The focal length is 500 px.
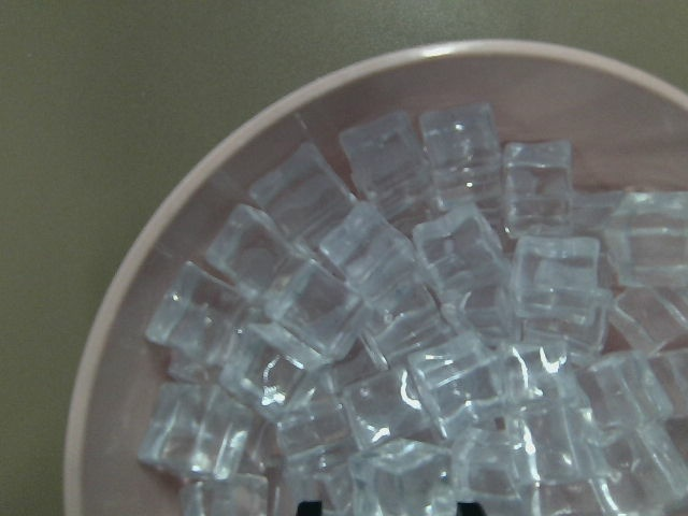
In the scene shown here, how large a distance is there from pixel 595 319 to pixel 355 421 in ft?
0.268

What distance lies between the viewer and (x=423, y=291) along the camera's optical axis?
153mm

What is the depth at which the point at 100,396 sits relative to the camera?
0.411 feet

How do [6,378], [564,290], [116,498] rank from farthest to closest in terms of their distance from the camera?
[6,378]
[564,290]
[116,498]

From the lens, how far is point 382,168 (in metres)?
0.143

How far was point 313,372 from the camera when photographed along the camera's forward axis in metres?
0.151

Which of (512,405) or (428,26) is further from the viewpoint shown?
(428,26)

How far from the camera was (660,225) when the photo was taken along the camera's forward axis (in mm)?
149

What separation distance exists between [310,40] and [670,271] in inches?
6.25

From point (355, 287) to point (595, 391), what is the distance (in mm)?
84

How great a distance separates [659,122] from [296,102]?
9.6cm

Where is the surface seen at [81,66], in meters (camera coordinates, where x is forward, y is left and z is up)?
(0.197, 0.105, 0.076)

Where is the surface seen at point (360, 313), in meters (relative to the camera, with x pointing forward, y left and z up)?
(0.150, -0.005, -0.017)

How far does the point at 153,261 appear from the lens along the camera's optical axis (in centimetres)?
12.6

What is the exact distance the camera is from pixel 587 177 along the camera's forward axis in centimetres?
15.6

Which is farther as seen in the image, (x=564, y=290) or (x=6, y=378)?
(x=6, y=378)

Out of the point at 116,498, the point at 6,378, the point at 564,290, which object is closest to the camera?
the point at 116,498

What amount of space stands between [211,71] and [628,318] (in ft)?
0.588

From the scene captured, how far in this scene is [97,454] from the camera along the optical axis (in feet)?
0.410

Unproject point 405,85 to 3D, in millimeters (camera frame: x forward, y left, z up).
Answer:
(127, -16, 44)

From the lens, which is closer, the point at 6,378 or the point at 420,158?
the point at 420,158

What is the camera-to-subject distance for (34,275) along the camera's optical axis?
0.195m

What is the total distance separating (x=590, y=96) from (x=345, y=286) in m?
0.084
